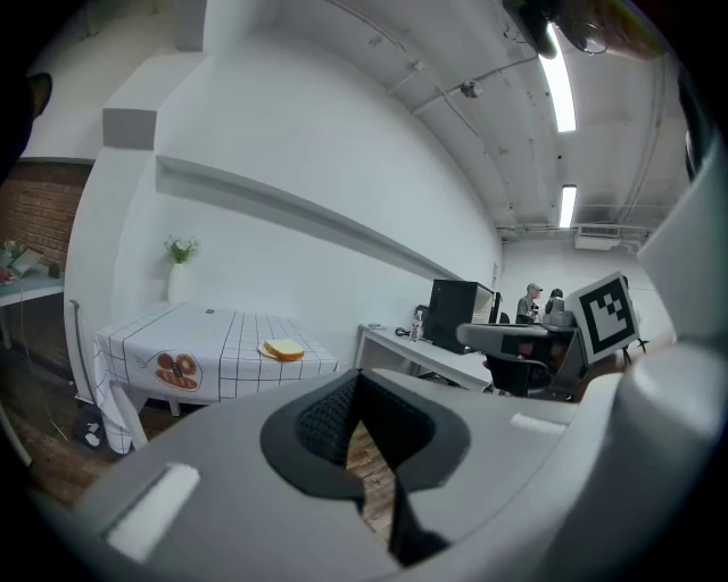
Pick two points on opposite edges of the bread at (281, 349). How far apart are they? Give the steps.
Real size ≈ 12.5 cm
Endpoints: (266, 349), (303, 349)
Size in the image = 303 - 266 = 37 px
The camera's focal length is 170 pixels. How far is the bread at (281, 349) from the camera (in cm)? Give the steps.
Distance from the camera = focal length · real size / size in the image = 170 · 12.5 / 37 = 57.4 cm
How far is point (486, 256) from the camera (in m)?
2.66
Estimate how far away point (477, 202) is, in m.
2.33
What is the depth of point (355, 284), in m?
1.26
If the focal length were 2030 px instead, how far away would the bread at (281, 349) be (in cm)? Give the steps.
Distance from the camera = focal length · real size / size in the image = 2030 · 12.5 / 37 = 685.8 cm
